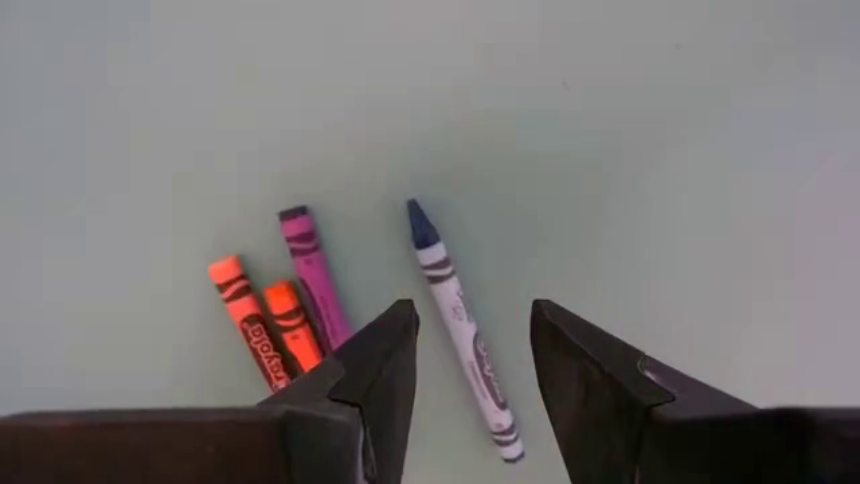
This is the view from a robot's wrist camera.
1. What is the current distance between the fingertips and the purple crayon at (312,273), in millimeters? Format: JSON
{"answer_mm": 46}
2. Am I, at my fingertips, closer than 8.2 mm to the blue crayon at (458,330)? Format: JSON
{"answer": false}
